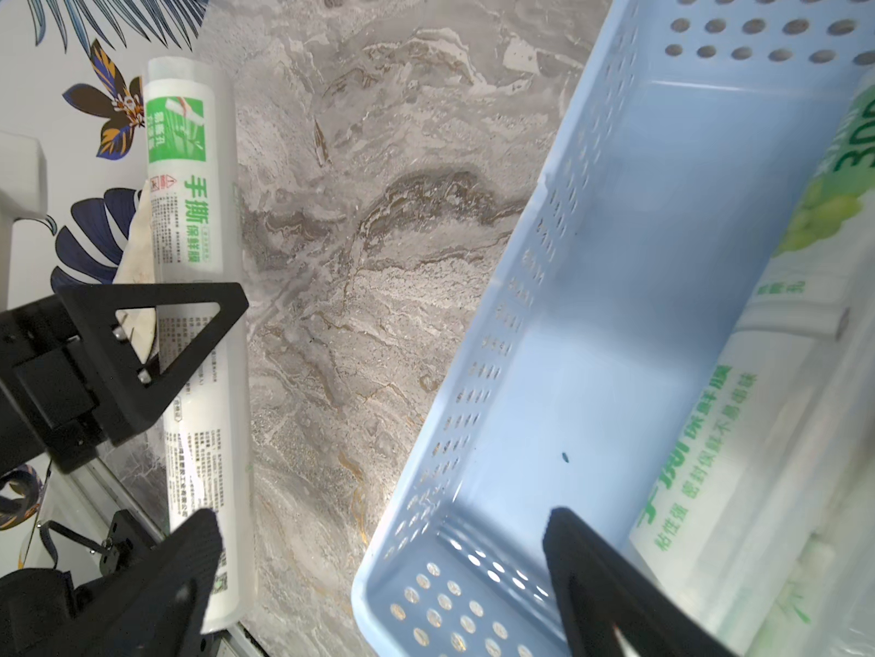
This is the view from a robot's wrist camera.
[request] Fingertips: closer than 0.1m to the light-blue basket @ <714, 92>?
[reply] No.
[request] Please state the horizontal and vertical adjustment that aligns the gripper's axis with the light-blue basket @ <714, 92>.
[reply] 0.189m to the right, 0.104m up.
